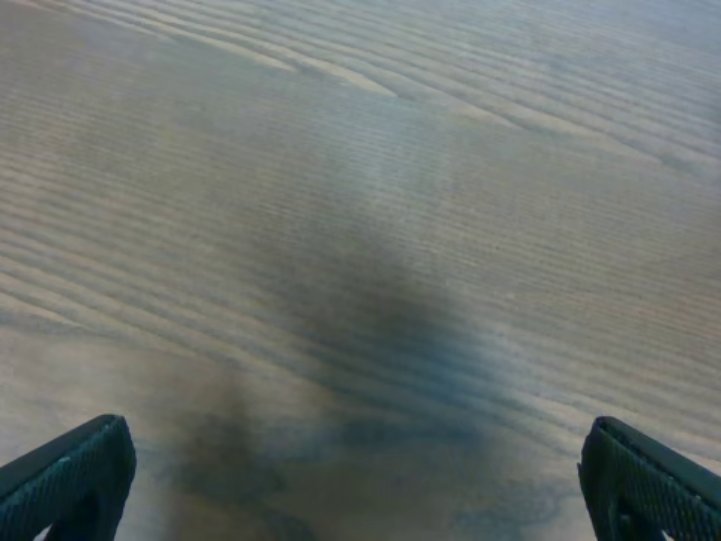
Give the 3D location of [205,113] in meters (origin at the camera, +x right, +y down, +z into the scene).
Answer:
(-0.084, -0.084, 0.261)

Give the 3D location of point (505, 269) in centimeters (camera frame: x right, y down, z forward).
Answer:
(6.8, 0.0, 23.2)

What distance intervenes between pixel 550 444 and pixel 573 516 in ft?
0.085

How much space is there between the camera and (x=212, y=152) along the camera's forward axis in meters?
0.247

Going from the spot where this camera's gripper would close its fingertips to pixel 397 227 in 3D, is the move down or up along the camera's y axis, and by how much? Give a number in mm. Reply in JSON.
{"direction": "up", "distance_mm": 55}

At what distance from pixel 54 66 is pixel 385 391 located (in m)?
0.251

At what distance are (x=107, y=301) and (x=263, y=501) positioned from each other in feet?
0.337

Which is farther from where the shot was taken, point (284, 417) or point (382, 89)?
point (382, 89)

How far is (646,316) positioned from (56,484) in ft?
0.779

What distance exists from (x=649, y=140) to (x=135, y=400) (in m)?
0.308

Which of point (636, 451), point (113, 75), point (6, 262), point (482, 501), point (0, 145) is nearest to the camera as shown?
point (636, 451)

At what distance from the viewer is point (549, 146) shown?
280 mm

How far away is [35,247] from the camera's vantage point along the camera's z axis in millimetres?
208

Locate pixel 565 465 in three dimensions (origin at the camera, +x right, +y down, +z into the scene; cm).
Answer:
(7.9, 7.5, 18.8)

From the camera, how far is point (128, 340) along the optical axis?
19.2cm

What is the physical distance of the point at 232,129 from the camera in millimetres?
257

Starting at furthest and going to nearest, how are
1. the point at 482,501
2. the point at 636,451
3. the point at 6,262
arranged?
the point at 6,262 > the point at 482,501 > the point at 636,451

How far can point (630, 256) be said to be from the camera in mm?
245

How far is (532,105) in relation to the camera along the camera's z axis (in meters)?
0.296

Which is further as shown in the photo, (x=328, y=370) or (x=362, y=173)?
(x=362, y=173)

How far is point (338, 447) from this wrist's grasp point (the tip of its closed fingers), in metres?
0.092

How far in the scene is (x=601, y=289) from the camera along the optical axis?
232mm

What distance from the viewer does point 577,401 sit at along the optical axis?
0.201 metres

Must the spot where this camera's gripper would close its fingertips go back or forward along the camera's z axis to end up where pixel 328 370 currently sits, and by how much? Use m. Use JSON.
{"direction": "forward", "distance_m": 0.101}

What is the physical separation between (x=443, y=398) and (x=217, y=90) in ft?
0.669

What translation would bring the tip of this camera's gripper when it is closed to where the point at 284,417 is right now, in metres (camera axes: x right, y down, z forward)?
(-0.026, 0.022, 0.089)
